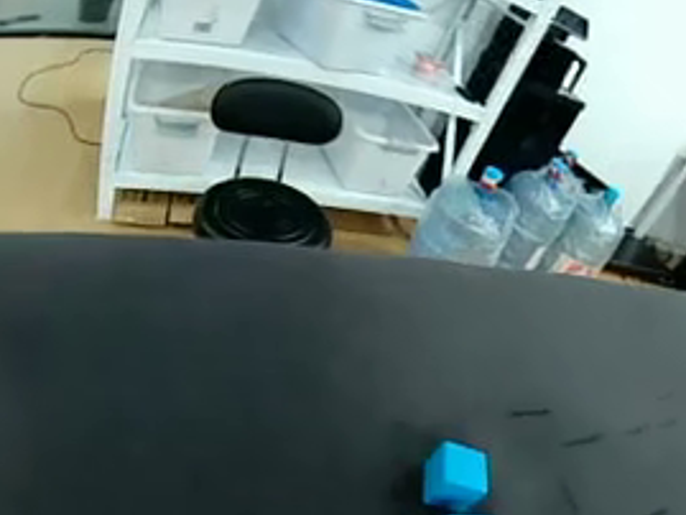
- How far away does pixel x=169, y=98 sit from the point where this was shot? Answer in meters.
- I'd say 1.620 meters.
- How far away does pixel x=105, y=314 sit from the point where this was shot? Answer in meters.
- I'd say 0.343 meters.
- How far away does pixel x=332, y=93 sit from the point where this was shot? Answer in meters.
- I'd say 1.802 meters.
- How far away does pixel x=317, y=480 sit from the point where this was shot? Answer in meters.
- I'd say 0.293 meters.
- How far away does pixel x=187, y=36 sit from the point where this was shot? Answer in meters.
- I'd say 1.315 meters.
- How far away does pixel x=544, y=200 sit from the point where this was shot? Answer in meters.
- I'd say 1.815 meters.
